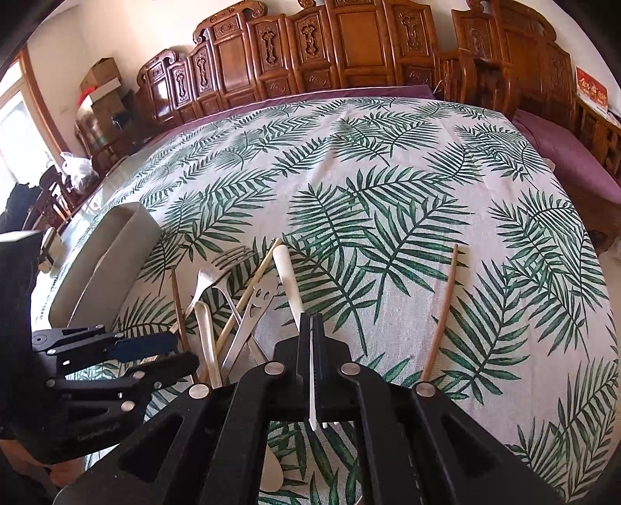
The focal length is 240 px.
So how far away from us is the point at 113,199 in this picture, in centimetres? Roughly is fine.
46 cm.

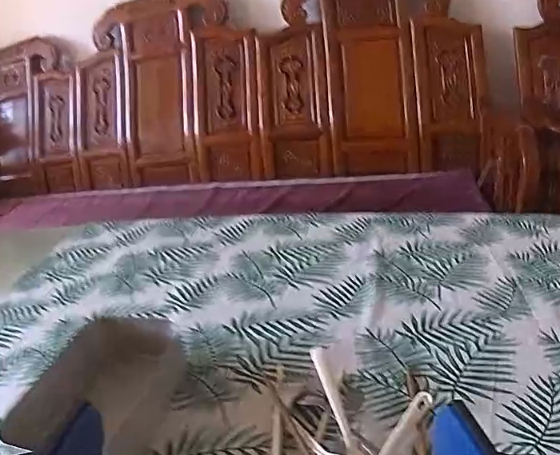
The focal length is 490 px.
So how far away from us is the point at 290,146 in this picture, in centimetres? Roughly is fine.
152 cm.

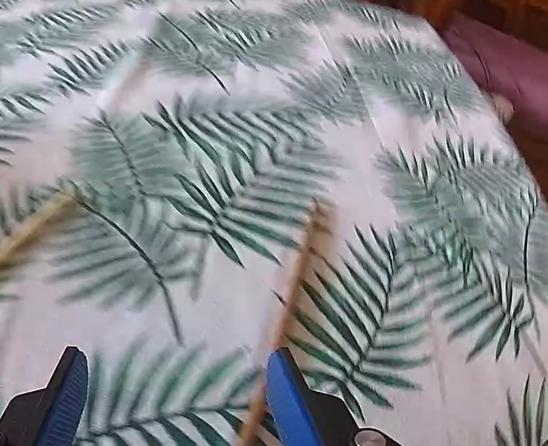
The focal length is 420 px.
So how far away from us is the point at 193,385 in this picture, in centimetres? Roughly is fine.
16 cm.

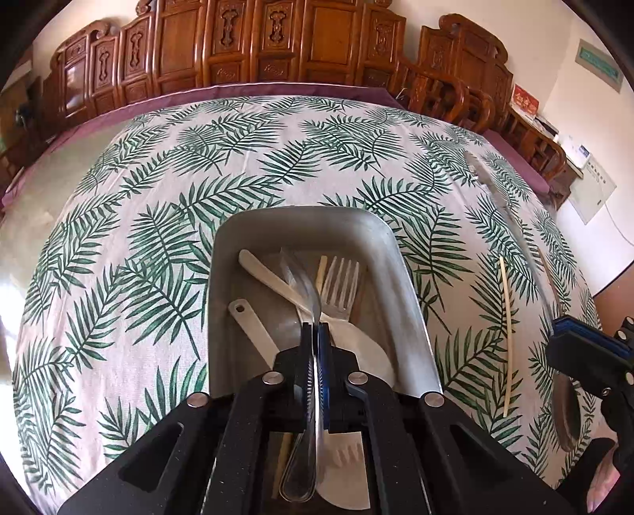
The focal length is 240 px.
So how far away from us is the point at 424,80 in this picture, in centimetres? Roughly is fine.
65 cm.

